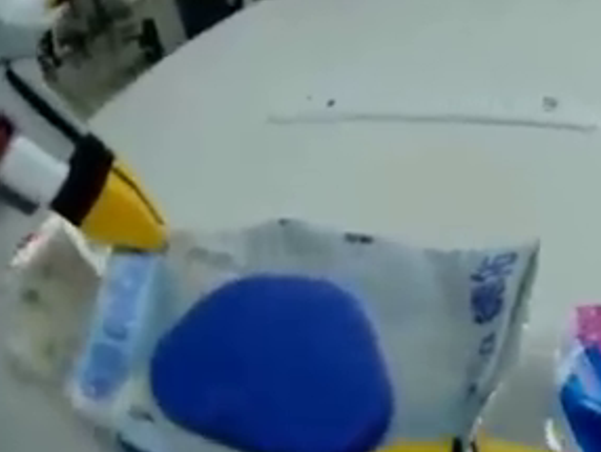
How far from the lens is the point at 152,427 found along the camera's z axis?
17.0 centimetres

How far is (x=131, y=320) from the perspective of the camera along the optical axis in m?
0.206

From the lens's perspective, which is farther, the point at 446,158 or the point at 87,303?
the point at 446,158

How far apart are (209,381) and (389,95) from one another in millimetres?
309

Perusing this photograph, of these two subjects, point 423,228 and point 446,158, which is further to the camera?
point 446,158

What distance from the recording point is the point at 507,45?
16.50 inches

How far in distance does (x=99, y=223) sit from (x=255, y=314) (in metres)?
0.092

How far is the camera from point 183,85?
62.5cm

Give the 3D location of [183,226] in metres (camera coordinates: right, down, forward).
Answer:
(-0.092, -0.001, 0.335)

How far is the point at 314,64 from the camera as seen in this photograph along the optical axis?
1.677 ft

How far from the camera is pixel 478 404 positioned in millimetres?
111

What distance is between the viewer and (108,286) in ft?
0.700

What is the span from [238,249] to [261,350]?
0.059 metres

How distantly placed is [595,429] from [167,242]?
0.209 m

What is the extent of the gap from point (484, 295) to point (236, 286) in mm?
108

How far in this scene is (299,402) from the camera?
0.138m

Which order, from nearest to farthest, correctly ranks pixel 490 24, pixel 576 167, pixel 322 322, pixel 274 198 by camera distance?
pixel 322 322 → pixel 576 167 → pixel 274 198 → pixel 490 24

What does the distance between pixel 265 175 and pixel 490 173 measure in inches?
6.74

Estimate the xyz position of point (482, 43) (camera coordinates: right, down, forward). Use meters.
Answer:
(0.191, -0.212, 0.438)

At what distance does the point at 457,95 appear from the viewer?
1.165 feet

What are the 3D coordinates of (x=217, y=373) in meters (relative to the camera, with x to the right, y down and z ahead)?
(-0.036, 0.056, 0.166)

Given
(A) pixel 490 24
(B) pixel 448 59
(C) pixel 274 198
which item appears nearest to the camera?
(C) pixel 274 198

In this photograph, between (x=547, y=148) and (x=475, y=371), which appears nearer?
(x=475, y=371)
